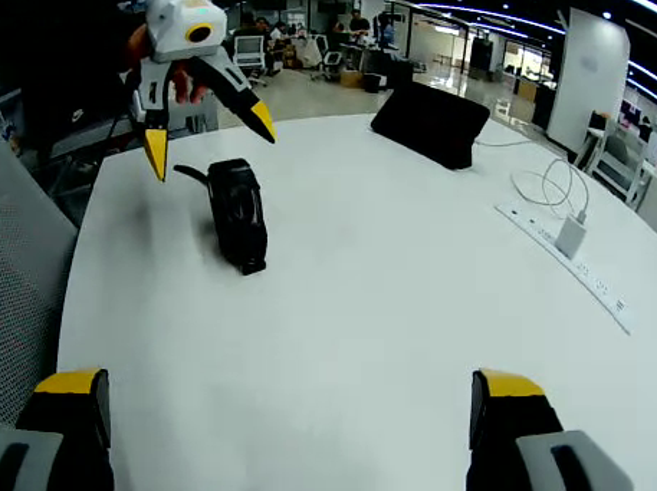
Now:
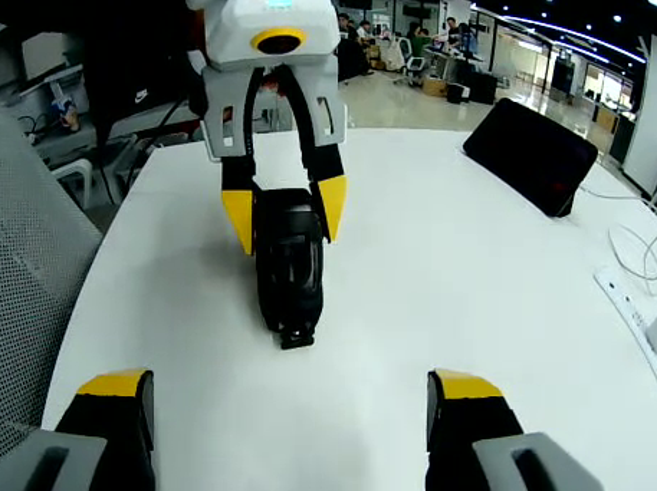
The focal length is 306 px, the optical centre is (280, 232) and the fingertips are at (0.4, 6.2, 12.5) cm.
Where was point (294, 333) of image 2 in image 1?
[250, 259]
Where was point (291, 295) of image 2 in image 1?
[243, 230]
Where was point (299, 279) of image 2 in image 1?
[247, 216]
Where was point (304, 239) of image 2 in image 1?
[246, 186]
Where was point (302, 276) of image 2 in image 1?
[249, 214]
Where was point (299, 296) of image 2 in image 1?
[249, 230]
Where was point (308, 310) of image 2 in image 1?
[260, 244]
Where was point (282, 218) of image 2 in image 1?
[229, 175]
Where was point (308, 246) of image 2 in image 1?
[250, 191]
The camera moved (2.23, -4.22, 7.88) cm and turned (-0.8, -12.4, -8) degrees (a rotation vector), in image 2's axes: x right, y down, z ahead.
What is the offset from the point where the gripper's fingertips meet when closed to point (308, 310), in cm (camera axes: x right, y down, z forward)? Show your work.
Same point in image 1: (260, 244)
Lens distortion: small
With the camera's turn undone = (260, 244) rotated by (0.8, 12.4, 8) degrees = (325, 242)
Shift in y = 242 - 310 = -68 px
Pixels from centre = 242 - 232 = 10 px
Depth = (focal length * move down - pixels from centre * move ahead) / shift = (306 * (-4.22) - 10 * 7.88) / (-68) = (-1291.32 - 78.8) / (-68) = -1370.12 / (-68) = 20.1 cm
Right of the camera ≈ 1.9 cm
Down from the camera ≈ 5.3 cm
From the fingertips = (right, down, depth) - fingertips = (1.9, 5.3, 20.1) - (0.4, 6.2, 12.5) = (1.5, -0.9, 7.6) cm
If I closed now, would that point be between the fingertips? no
